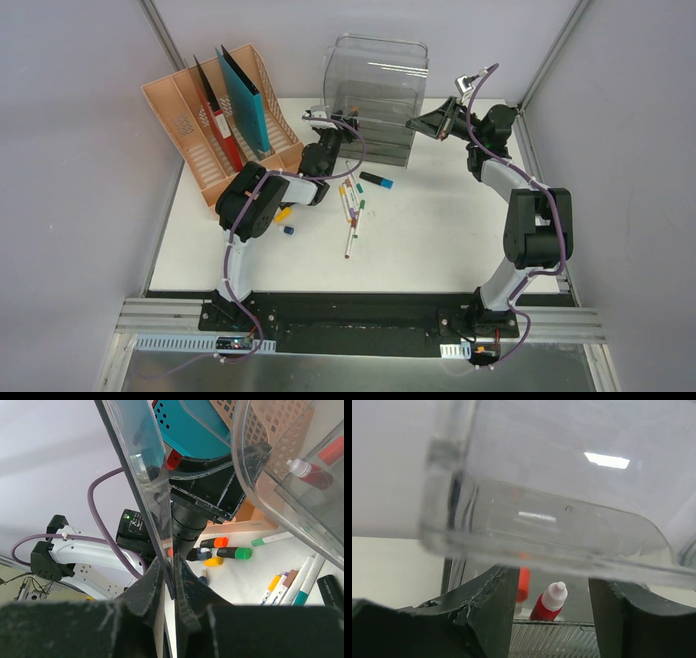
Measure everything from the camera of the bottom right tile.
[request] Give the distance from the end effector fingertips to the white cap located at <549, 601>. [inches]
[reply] About 1.2 inches straight-line.
